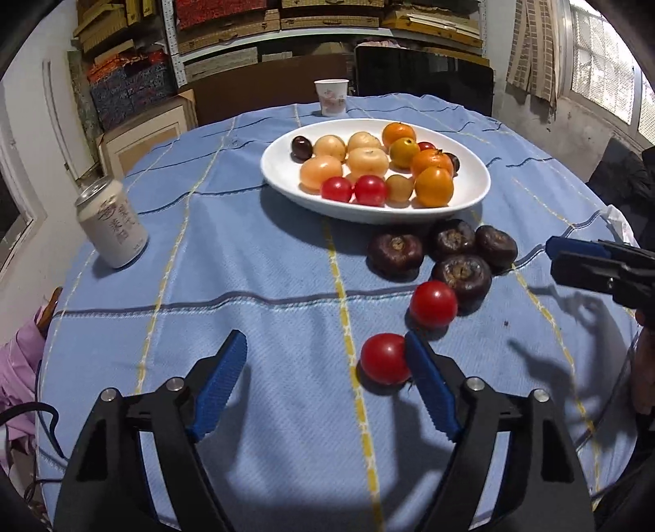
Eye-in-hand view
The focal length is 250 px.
Which is farther from the spot the photo was taken from, the counter near column 246, row 261 or the tomato near column 384, row 358? The counter
Which is farther from the spot the photo was taken from, the spot at column 414, row 74 or the spot at column 229, row 303? The spot at column 414, row 74
Which is farther from the spot the photo was taken from, the spot at column 435, row 226 or the spot at column 154, row 168? The spot at column 154, row 168
